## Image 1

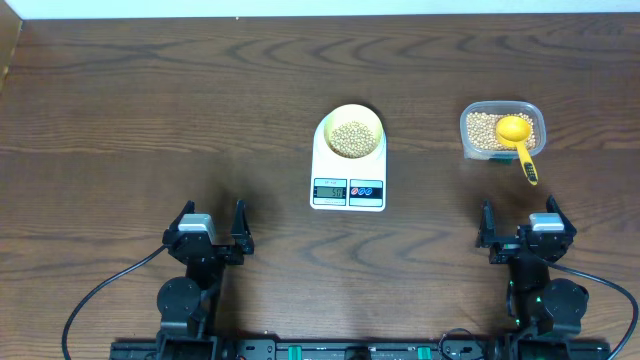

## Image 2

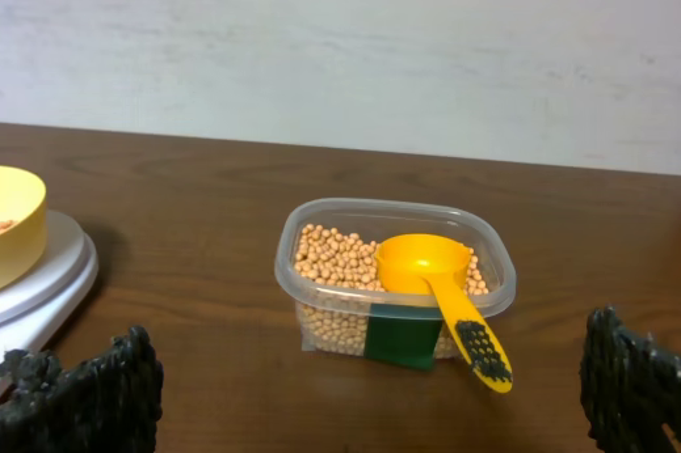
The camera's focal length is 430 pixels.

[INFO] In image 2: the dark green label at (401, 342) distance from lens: 27.8 cm
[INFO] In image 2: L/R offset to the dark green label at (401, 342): Right 2.7 cm
